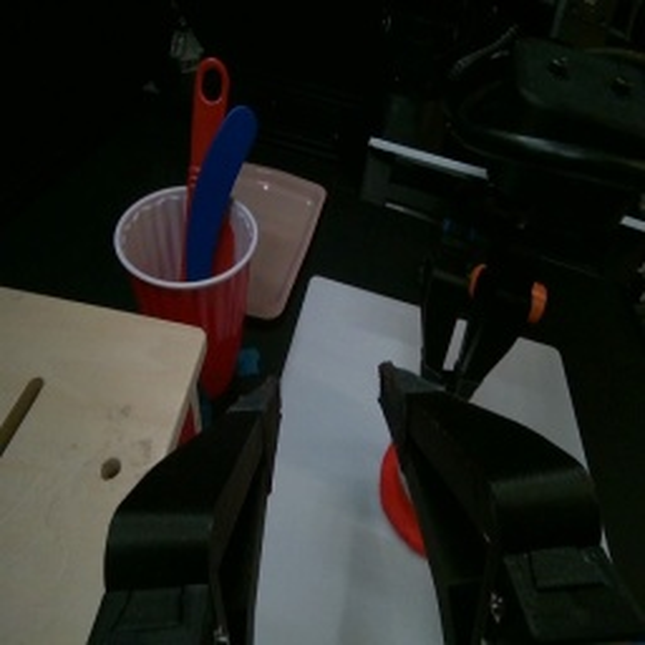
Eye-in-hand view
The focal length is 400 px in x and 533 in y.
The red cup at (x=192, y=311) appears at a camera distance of 25.2 centimeters.
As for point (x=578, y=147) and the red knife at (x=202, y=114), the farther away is the red knife at (x=202, y=114).
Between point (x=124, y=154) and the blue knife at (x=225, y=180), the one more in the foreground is the blue knife at (x=225, y=180).
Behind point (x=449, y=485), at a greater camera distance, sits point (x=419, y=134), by 45.9 centimeters.
